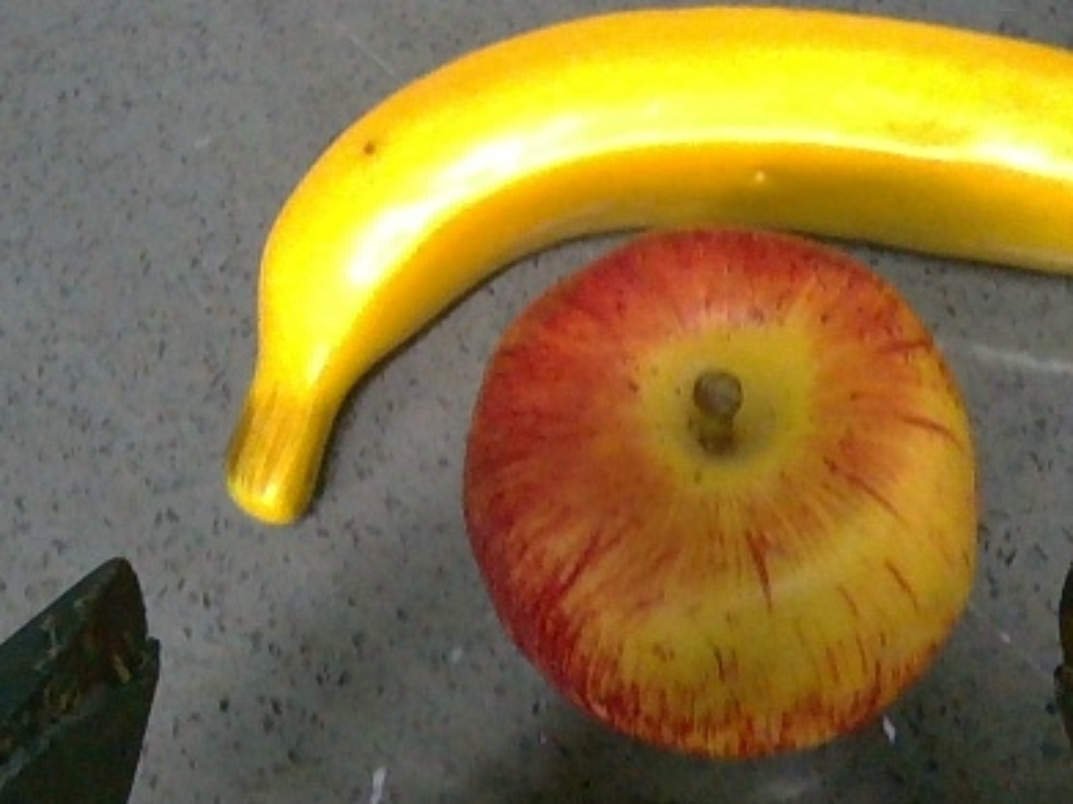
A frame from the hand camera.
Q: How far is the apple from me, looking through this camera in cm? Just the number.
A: 13.4
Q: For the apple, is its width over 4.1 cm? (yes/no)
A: yes
